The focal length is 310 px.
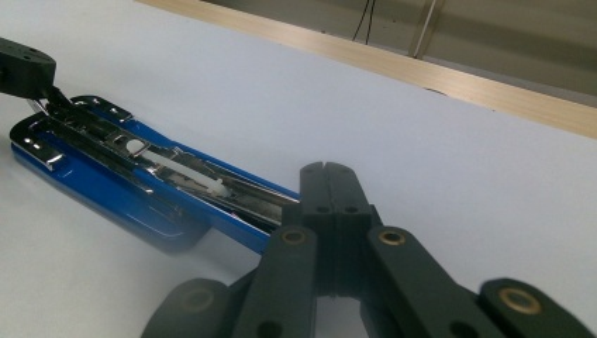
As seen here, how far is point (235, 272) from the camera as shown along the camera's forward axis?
13.8 cm

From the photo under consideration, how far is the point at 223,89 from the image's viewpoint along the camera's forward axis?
24.1cm

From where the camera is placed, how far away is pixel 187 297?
5.1cm

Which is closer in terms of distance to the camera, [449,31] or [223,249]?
[223,249]

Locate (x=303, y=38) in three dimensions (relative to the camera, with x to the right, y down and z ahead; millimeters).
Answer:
(7, -158, 369)

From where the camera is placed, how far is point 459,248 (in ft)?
0.507

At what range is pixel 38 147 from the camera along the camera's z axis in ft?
0.534

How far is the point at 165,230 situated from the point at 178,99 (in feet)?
0.404

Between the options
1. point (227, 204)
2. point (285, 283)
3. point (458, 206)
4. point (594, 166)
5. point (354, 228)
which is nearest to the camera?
point (285, 283)

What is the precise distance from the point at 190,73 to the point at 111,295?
18.4cm

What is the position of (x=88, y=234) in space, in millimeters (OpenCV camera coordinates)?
(-101, 31, 146)

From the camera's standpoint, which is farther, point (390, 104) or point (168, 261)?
point (390, 104)

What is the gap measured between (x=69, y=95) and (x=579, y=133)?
1.376ft

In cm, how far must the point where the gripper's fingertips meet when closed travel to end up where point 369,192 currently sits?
7.3

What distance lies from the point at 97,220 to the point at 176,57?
17.5 cm

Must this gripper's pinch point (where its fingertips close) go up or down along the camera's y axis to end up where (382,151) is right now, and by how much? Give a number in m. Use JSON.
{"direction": "up", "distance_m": 0.020}

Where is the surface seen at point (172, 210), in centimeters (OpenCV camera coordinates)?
(-5.7, 1.9, 14.0)

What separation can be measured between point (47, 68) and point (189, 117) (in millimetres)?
80

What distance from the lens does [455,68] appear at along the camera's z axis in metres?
1.280

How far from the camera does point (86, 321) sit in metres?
0.120

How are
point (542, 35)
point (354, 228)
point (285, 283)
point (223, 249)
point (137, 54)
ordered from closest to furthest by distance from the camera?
point (285, 283) → point (354, 228) → point (223, 249) → point (137, 54) → point (542, 35)

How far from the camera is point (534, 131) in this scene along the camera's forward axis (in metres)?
0.229

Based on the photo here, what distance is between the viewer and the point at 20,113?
0.205m

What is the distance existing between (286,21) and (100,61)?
130.1 cm

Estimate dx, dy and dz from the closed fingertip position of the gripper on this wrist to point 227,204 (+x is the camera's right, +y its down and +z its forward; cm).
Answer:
(-3.8, 0.6, 1.2)

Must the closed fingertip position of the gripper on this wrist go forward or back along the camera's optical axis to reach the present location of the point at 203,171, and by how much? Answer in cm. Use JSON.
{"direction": "forward", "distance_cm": 2.4}

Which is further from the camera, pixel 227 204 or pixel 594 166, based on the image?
pixel 594 166
